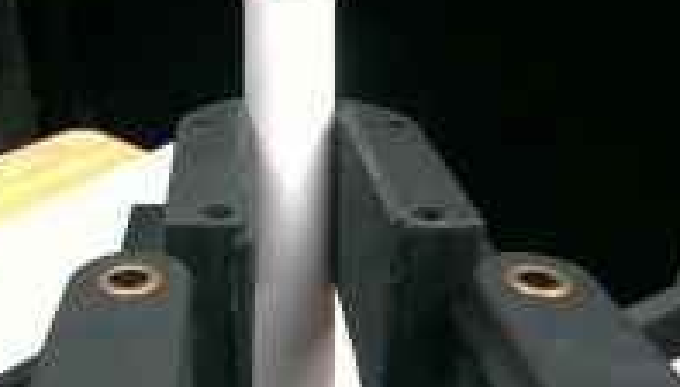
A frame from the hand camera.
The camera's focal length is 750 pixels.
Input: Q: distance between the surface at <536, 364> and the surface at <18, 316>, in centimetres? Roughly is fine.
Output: 35 cm.
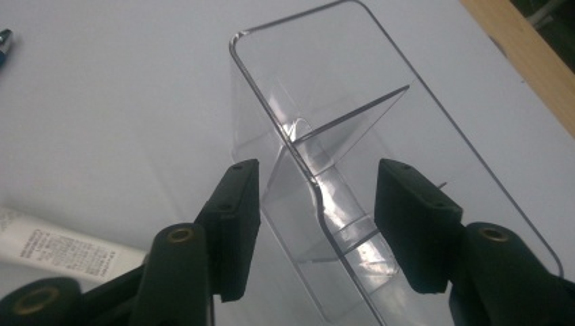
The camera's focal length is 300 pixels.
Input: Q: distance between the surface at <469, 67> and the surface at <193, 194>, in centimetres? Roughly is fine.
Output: 26 cm.
